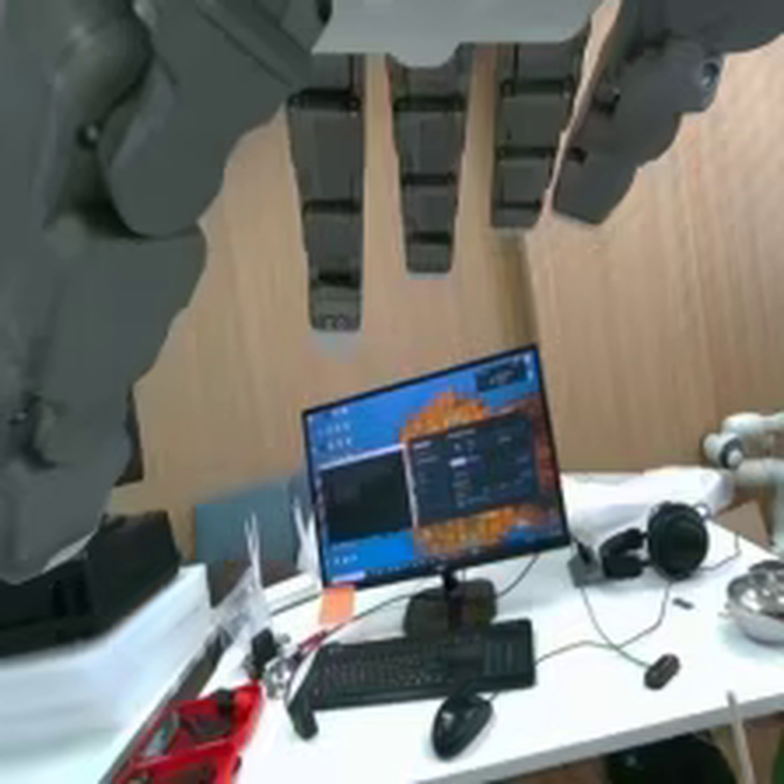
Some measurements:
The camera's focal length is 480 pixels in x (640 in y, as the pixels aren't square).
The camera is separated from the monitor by 1058mm.
